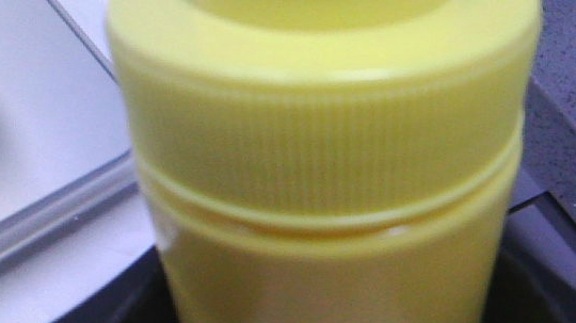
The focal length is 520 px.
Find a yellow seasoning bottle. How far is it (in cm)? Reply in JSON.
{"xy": [324, 59], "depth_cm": 5.8}
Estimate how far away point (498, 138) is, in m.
0.07
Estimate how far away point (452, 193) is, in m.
0.07
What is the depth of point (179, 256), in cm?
7.6
